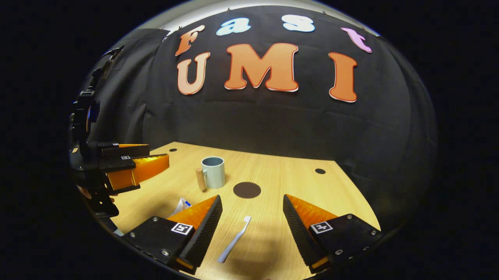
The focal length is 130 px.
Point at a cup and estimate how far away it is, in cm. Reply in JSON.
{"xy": [213, 171], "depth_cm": 36.0}
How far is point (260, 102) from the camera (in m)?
0.571
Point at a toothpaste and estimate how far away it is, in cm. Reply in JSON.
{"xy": [180, 205], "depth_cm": 24.7}
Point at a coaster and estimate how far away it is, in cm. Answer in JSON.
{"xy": [246, 190], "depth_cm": 38.2}
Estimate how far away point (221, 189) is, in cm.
37.6
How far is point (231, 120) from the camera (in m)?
0.657
